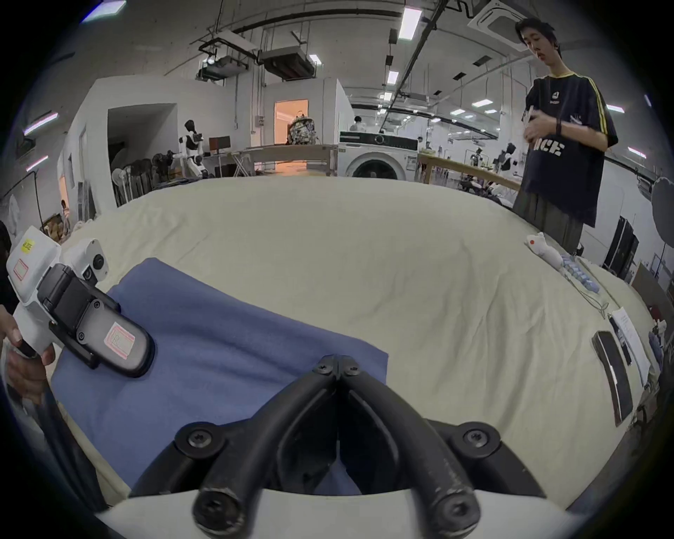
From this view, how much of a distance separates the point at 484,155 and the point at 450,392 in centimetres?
722.8

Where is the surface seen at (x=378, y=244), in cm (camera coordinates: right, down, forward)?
(6.5, -3.9, 30.5)

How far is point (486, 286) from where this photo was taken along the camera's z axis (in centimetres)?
22.3

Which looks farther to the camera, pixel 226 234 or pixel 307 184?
pixel 307 184

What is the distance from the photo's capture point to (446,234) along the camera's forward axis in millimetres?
355

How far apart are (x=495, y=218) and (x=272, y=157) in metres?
1.642

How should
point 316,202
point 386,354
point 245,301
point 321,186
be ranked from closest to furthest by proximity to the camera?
point 386,354
point 245,301
point 316,202
point 321,186

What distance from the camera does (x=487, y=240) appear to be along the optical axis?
351 mm

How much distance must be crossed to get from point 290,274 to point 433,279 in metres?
0.177

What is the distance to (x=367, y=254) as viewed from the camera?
279 millimetres

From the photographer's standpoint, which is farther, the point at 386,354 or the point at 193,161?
the point at 193,161

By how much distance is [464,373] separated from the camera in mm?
130

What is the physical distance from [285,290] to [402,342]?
13.0 centimetres

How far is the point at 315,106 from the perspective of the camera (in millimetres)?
4699

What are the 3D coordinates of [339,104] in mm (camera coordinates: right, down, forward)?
(103, -5395, 5080)

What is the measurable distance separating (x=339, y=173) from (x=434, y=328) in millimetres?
1456

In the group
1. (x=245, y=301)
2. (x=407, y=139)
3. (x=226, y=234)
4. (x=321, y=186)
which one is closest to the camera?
(x=245, y=301)

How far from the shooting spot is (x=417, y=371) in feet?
0.458

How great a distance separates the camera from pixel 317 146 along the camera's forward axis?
1365 mm

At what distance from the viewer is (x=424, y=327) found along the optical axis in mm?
173

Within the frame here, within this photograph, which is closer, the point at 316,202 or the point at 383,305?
the point at 383,305

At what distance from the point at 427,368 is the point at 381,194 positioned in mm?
559

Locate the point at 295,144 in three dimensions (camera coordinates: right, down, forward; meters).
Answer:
(-0.356, -1.065, 1.466)
